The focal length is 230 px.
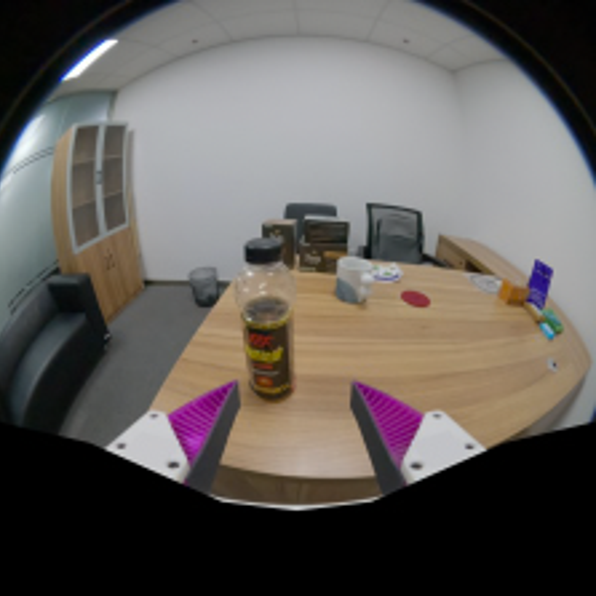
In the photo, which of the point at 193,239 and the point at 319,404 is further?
the point at 193,239

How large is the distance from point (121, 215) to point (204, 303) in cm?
128.8

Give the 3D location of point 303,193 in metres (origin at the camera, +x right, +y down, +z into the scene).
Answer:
(0.042, -0.835, 1.743)

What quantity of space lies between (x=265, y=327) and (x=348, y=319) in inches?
11.83

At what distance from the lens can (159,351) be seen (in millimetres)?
1365

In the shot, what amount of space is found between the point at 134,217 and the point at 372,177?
228.6 cm

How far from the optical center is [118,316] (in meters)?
1.665

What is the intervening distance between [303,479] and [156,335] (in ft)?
5.488

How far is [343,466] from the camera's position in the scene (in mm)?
231

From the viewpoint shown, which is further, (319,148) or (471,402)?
(319,148)

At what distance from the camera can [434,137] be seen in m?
1.346

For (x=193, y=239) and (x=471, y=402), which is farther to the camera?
(x=193, y=239)

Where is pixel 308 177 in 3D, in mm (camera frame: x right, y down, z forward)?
(84, -951, 1675)

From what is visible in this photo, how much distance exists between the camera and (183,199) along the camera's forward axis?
5.906 ft

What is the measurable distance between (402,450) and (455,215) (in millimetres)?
2247

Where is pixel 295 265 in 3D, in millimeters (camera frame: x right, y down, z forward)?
(-9, -107, 772)

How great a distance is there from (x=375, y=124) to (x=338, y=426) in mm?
1992

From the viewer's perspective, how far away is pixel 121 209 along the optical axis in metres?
1.660

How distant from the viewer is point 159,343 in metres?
1.429

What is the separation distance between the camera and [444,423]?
7.9 cm

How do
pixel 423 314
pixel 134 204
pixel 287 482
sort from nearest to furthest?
pixel 287 482 → pixel 423 314 → pixel 134 204

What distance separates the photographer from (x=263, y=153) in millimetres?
1599

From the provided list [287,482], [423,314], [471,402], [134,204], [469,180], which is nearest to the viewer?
[287,482]
